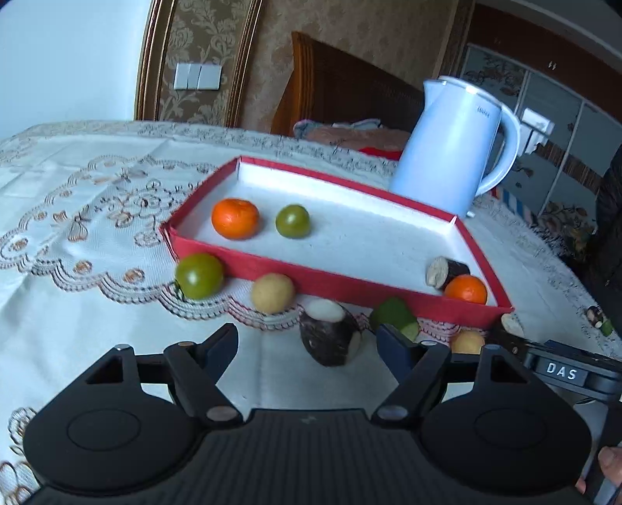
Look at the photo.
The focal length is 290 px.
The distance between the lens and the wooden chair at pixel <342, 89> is 125cm.
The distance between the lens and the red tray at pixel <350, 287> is 22cm.
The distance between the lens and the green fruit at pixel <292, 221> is 27cm.
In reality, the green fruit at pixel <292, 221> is 3cm wide.
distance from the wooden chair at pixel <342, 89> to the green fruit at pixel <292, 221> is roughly 128cm
